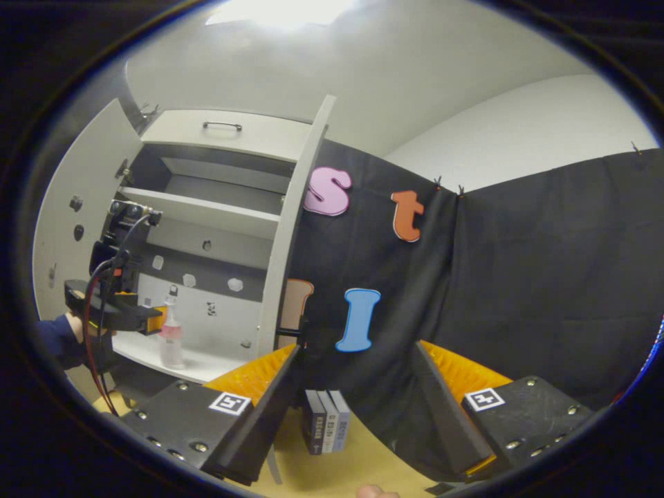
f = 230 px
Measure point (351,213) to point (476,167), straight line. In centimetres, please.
92.9 cm
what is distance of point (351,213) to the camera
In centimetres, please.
87.1 cm
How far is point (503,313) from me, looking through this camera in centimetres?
68.3 cm
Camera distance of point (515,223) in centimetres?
74.5 cm
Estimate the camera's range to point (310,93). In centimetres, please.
130.9 cm
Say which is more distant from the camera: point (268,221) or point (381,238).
Point (381,238)
